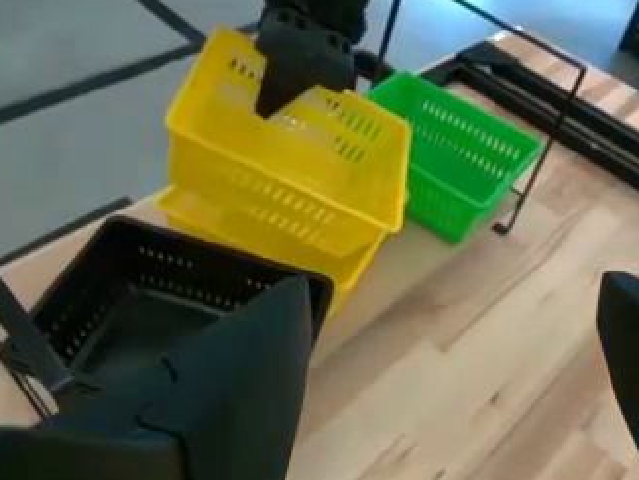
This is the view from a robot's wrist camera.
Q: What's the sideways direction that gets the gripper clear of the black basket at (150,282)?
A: right
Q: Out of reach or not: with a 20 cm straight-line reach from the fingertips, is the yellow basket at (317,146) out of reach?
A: Yep.
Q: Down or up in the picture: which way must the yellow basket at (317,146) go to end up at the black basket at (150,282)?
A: down
